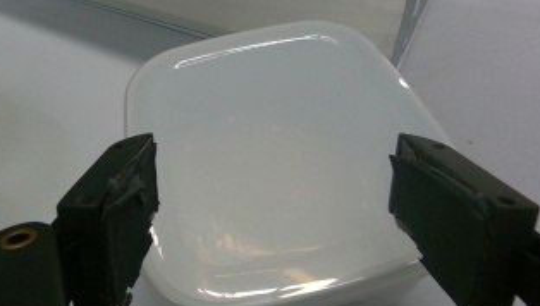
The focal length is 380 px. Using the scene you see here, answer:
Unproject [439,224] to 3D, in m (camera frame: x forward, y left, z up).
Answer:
(0.082, -0.036, -0.015)

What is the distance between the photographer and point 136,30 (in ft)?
0.958

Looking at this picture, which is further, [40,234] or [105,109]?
[105,109]

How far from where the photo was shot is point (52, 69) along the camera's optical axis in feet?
0.867

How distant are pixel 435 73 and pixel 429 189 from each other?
0.620ft

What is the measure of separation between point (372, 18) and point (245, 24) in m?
0.090

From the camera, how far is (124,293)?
0.074 m

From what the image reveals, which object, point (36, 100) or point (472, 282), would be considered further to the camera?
point (36, 100)

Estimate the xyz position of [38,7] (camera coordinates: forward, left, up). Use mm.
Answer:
(318, 211, 132)

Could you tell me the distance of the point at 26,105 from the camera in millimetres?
243

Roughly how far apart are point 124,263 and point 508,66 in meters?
0.267

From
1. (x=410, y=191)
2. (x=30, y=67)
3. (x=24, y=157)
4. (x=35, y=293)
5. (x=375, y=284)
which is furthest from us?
(x=30, y=67)

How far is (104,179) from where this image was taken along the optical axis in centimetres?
7.4

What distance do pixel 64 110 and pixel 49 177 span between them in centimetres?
5.5

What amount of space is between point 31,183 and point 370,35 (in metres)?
0.230

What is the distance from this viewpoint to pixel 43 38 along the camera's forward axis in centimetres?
28.9

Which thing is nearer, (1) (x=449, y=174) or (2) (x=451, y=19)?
(1) (x=449, y=174)

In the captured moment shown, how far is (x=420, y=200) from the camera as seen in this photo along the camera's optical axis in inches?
3.49

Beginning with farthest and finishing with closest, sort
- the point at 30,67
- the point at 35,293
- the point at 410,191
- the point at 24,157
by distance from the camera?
the point at 30,67
the point at 24,157
the point at 410,191
the point at 35,293

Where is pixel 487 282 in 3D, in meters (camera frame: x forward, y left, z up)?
(0.072, -0.039, -0.024)

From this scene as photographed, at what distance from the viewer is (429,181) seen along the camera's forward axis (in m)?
0.085

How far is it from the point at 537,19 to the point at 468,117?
0.407ft

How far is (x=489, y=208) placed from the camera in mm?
69
